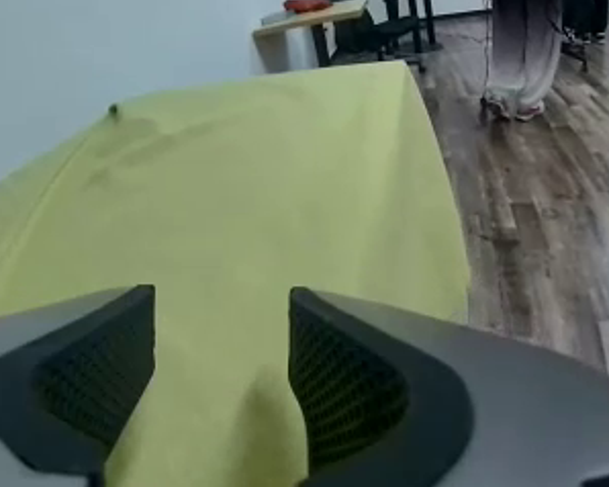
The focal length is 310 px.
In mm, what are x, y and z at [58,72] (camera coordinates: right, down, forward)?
(-644, -416, 554)

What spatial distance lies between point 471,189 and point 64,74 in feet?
5.076

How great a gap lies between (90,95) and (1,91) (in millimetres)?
270

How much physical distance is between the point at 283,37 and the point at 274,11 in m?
0.200

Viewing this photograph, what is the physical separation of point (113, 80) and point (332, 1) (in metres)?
2.153

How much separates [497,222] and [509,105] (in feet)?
2.926

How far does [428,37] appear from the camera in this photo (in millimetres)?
2840

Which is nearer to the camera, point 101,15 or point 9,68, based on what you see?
point 9,68

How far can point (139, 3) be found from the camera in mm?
726

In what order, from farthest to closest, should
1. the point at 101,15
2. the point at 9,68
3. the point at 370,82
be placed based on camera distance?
the point at 101,15
the point at 9,68
the point at 370,82

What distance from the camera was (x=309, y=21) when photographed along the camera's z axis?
1.323 meters

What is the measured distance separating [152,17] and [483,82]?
2182mm

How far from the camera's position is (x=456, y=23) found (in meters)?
3.220

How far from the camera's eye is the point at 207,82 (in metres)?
1.158

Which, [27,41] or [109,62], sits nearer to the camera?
[27,41]

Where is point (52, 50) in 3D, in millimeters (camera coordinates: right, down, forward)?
(-652, -469, 516)

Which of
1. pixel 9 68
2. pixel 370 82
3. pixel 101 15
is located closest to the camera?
pixel 370 82

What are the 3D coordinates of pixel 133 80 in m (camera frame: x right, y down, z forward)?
(-0.550, -0.511, 0.800)

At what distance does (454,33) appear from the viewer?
2925mm

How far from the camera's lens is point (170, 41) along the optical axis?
2.979 feet

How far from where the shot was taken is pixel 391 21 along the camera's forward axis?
204.1 centimetres

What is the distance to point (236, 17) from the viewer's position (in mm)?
1280
